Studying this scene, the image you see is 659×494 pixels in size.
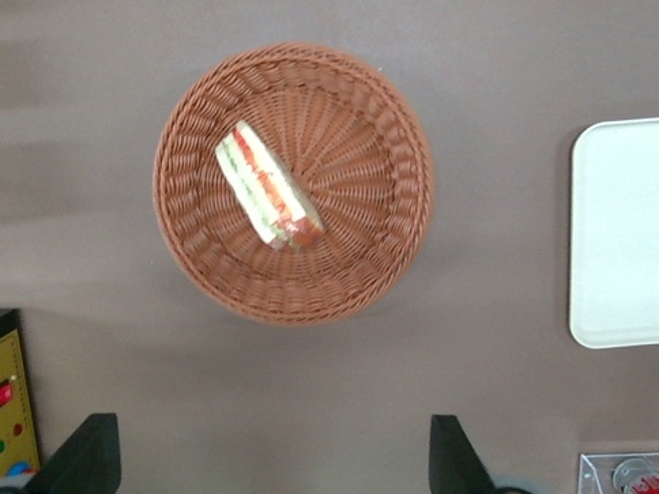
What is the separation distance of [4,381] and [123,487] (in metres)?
0.212

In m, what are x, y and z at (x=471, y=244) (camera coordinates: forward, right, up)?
(0.619, 0.165, 0.003)

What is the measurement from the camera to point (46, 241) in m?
0.617

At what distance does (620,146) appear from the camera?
1.948 feet

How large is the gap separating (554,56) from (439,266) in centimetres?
26.1

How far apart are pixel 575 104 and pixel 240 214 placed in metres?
0.391

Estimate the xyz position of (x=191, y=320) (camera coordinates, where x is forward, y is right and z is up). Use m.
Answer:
(0.637, -0.168, -0.090)

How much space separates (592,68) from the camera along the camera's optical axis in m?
0.580

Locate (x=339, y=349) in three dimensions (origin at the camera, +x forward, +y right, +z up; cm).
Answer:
(64.5, 1.2, -12.5)

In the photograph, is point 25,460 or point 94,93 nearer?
point 94,93

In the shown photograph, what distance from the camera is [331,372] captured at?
25.64 inches

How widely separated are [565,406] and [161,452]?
51.8 centimetres

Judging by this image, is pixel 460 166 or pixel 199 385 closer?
pixel 460 166

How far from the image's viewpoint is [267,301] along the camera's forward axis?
59.3 centimetres

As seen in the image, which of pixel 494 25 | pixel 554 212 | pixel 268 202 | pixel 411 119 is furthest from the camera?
pixel 554 212

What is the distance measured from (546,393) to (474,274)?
0.601 ft

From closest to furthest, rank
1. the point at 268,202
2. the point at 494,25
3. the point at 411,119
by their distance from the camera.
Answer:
the point at 268,202, the point at 411,119, the point at 494,25

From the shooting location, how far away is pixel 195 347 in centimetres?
64.4

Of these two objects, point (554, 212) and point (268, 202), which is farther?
point (554, 212)

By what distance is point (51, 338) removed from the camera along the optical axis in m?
0.641

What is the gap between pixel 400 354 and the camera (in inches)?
25.47

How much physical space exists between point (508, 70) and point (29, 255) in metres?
0.591

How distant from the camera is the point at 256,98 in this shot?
57.2 cm
